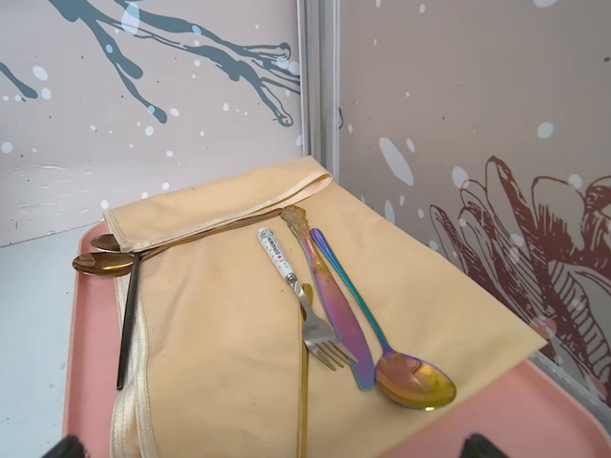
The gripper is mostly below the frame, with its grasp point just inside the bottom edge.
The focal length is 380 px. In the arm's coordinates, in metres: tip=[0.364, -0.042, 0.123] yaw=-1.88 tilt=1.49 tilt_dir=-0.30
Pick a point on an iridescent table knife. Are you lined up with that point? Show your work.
Iridescent table knife: pixel (337, 314)
Where the gripper would land if lowered straight down: below the image
Error right in the image ≈ 0.044 m
Error up in the image ≈ 0.158 m
Image right, in the arm's axes = (cos(yaw), sin(yaw)) = (cos(-1.88), sin(-1.88)) = (-0.304, -0.953)
Image up, in the arm's axes = (-sin(yaw), cos(yaw)) = (0.953, -0.304)
Move = error right × image right + error up × image up = 0.044 × (-0.304, -0.953) + 0.158 × (0.953, -0.304) = (0.137, -0.090) m
Target = tip + move = (0.364, -0.042) + (0.137, -0.090) = (0.501, -0.132) m
Distance to move = √(0.137² + (-0.090)²) = 0.164 m
Lined up (within 0.02 m)? 0.164 ≥ 0.02, so no
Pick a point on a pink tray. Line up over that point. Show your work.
Pink tray: pixel (543, 431)
Where the gripper would land if lowered straight down: below the image
Error right in the image ≈ 0.142 m
Error up in the image ≈ 0.069 m
Image right, in the arm's axes = (cos(yaw), sin(yaw)) = (cos(-1.88), sin(-1.88)) = (-0.304, -0.953)
Image up, in the arm's axes = (-sin(yaw), cos(yaw)) = (0.953, -0.304)
Move = error right × image right + error up × image up = 0.142 × (-0.304, -0.953) + 0.069 × (0.953, -0.304) = (0.023, -0.156) m
Target = tip + move = (0.364, -0.042) + (0.023, -0.156) = (0.387, -0.198) m
Distance to move = √(0.023² + (-0.156)²) = 0.158 m
Lined up before moving (within 0.02 m)? 0.158 ≥ 0.02, so no
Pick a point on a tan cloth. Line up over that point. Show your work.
Tan cloth: pixel (223, 341)
Where the gripper would land if lowered straight down: below the image
Error right in the image ≈ -0.040 m
Error up in the image ≈ 0.137 m
Image right, in the arm's axes = (cos(yaw), sin(yaw)) = (cos(-1.88), sin(-1.88)) = (-0.304, -0.953)
Image up, in the arm's axes = (-sin(yaw), cos(yaw)) = (0.953, -0.304)
Move = error right × image right + error up × image up = -0.040 × (-0.304, -0.953) + 0.137 × (0.953, -0.304) = (0.143, -0.004) m
Target = tip + move = (0.364, -0.042) + (0.143, -0.004) = (0.507, -0.046) m
Distance to move = √(0.143² + (-0.004)²) = 0.143 m
Lined up before moving (within 0.02 m)? 0.143 ≥ 0.02, so no
